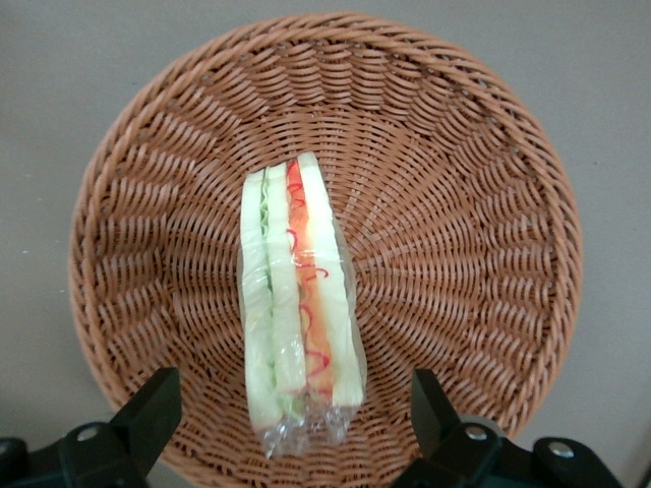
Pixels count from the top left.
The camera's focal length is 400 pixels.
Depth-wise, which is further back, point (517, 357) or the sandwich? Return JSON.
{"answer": "point (517, 357)"}
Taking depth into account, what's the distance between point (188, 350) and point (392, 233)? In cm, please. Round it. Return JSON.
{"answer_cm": 16}
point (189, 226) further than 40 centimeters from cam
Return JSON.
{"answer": false}
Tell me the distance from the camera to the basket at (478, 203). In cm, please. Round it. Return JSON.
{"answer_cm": 26}
